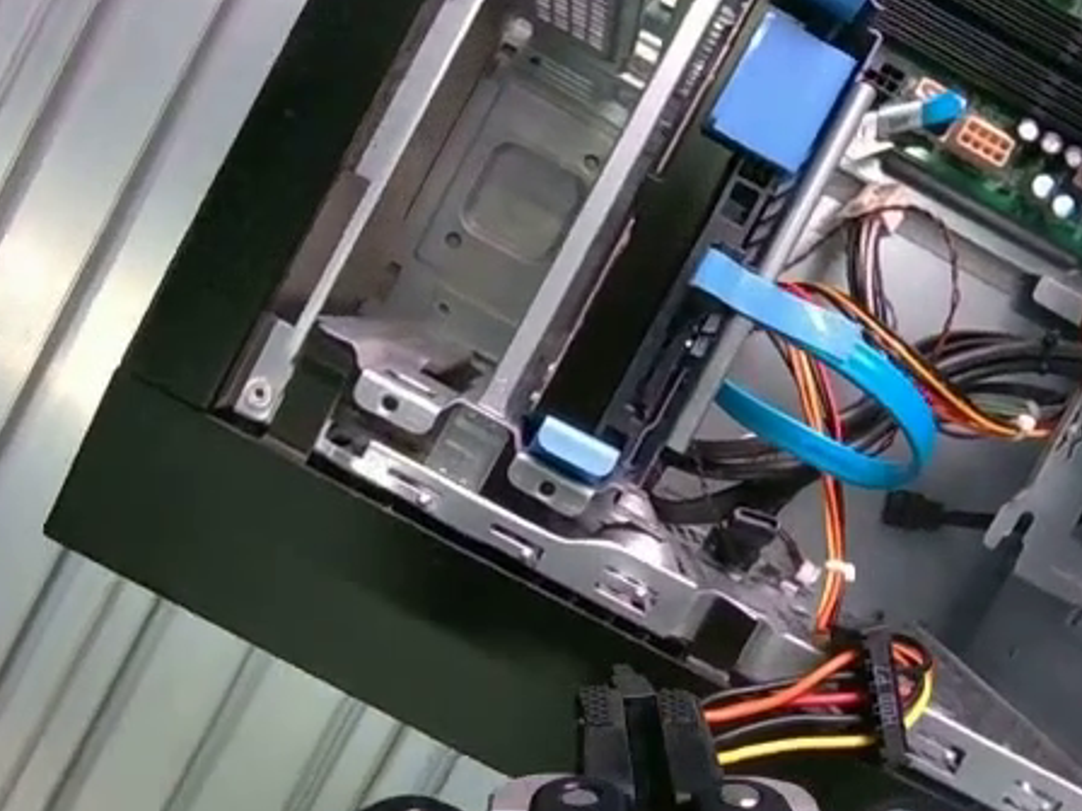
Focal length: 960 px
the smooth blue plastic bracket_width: 2 centimetres.
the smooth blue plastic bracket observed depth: 19 centimetres.
